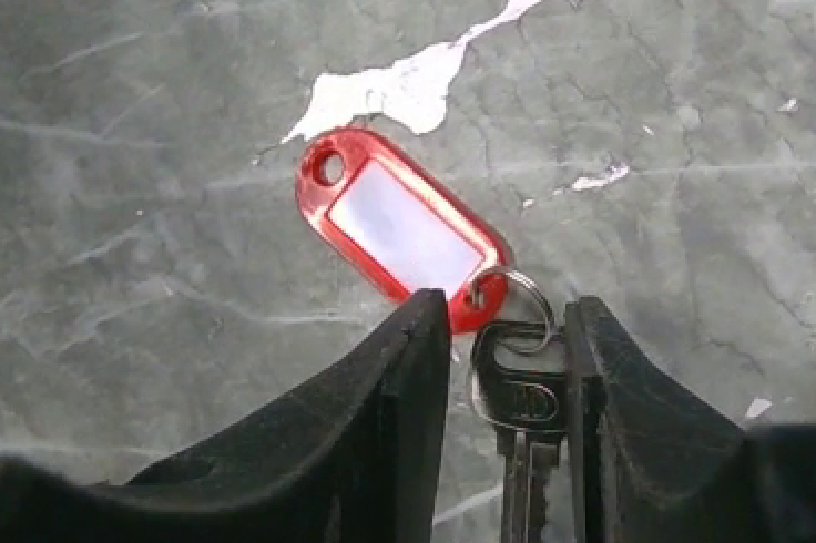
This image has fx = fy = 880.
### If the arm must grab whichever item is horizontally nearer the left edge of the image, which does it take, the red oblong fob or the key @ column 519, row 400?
The red oblong fob

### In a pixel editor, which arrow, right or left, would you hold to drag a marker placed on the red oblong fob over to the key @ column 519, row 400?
Right

